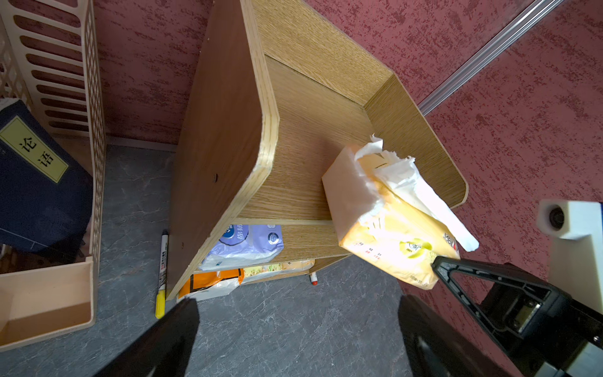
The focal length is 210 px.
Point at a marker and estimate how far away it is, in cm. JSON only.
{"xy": [160, 304], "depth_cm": 35.4}
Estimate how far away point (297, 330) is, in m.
0.467
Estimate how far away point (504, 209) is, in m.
0.585
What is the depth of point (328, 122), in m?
0.324
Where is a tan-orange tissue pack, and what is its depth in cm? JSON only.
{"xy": [399, 226], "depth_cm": 18.1}
